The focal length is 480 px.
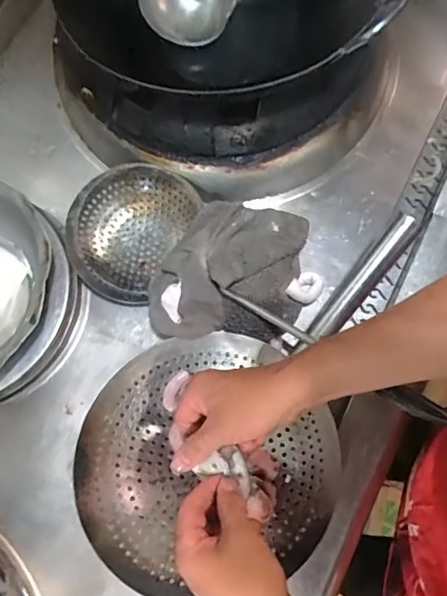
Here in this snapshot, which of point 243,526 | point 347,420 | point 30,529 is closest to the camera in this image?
point 243,526

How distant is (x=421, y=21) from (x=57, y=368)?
0.765 metres

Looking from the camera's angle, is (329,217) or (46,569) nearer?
(46,569)

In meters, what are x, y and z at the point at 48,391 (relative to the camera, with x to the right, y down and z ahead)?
(-0.239, 0.128, 0.667)

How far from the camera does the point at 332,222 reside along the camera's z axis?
0.717 m

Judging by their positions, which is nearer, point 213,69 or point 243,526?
point 243,526

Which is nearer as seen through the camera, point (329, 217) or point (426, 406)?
point (426, 406)

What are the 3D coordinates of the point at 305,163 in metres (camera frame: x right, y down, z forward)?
(0.122, -0.198, 0.722)

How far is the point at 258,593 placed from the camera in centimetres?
35.1

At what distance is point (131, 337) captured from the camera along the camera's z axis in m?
0.679

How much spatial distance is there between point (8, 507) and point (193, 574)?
0.366 metres

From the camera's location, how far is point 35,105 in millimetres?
802

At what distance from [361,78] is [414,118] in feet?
0.481

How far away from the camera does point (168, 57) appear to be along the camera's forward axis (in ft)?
2.329

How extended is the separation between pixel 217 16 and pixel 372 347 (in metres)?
0.600

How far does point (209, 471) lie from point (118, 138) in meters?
0.478

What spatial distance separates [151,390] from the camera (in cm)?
62.7

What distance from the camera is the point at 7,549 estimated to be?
61.7cm

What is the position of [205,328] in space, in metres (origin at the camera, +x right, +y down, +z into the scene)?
(-0.023, 0.039, 0.615)

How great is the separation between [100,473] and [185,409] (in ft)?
0.633

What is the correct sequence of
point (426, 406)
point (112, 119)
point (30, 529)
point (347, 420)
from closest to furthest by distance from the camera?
point (426, 406)
point (347, 420)
point (30, 529)
point (112, 119)

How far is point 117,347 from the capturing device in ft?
2.220

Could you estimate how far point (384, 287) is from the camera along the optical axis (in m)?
0.677
